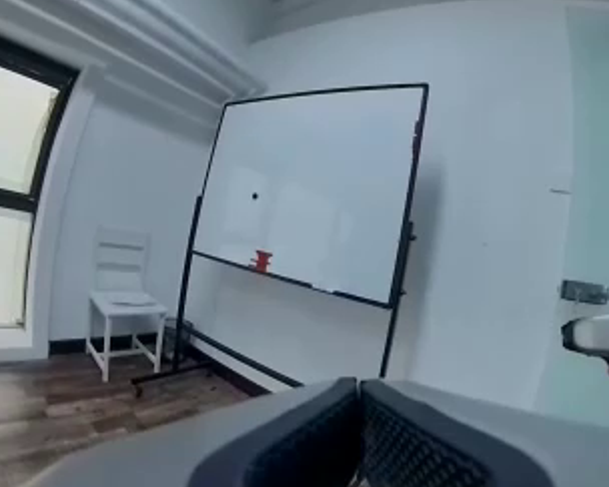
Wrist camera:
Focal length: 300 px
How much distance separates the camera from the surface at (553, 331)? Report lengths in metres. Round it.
0.97m
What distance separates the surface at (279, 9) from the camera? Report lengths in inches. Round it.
95in
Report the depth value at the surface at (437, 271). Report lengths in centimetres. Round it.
130cm
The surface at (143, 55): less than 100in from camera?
yes
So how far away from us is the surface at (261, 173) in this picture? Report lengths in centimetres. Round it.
153cm
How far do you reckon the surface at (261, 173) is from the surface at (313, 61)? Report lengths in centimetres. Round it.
100cm
